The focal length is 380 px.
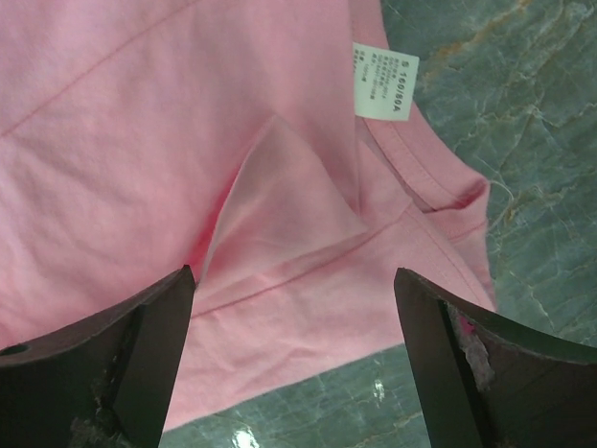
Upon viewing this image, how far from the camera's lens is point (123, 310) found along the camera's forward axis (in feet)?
0.330

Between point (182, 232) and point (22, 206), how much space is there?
0.067 meters

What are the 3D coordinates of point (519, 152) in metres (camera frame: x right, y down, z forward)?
(0.113, -0.037, 0.189)

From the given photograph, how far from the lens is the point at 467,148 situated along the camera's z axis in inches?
7.34

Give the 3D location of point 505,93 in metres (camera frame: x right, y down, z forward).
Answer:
(0.101, -0.064, 0.182)

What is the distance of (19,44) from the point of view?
14.2 centimetres

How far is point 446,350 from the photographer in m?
0.099

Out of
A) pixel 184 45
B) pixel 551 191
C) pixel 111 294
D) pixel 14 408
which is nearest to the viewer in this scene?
pixel 14 408

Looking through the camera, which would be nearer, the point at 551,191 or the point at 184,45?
the point at 184,45

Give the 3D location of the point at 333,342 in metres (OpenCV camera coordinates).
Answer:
(0.017, 0.058, 0.183)

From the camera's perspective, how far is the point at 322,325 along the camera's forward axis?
182 millimetres

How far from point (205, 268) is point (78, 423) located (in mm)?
102

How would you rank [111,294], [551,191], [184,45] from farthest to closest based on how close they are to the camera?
[551,191] > [111,294] > [184,45]

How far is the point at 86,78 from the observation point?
0.496 ft

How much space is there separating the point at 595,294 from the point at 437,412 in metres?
0.168

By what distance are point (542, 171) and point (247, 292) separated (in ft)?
0.536

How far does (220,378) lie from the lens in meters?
0.191

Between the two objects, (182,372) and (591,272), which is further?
(591,272)

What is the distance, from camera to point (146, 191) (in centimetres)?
16.7

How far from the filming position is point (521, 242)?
200 mm

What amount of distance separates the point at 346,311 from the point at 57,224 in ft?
0.448

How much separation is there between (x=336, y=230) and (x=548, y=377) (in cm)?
11.6

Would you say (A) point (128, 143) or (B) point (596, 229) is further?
(B) point (596, 229)
